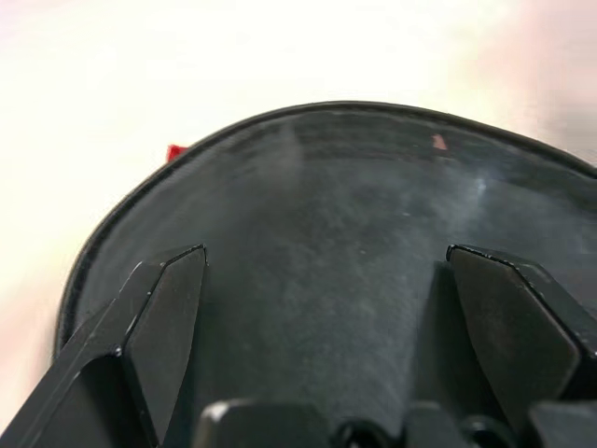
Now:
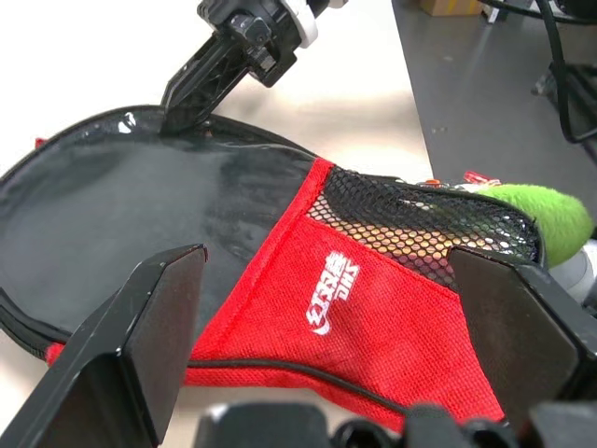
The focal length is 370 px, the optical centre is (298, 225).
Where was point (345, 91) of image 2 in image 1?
out of view
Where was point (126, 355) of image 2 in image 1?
on the gripper
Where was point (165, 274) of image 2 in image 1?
on the gripper
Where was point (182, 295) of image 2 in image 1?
on the gripper
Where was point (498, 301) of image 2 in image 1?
on the gripper
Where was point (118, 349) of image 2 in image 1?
on the gripper
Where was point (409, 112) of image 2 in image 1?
out of view
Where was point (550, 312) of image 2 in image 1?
on the gripper
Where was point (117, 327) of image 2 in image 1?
on the gripper
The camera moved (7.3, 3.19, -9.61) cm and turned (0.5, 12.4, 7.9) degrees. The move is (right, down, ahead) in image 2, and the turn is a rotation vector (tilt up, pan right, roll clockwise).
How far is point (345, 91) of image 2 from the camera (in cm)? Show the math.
Match in image 1: out of view, so can't triangulate
Depth ≈ 33.2 cm
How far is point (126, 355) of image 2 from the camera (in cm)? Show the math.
Match in image 1: it moves with the camera, so can't triangulate
Depth ≈ 5.8 cm
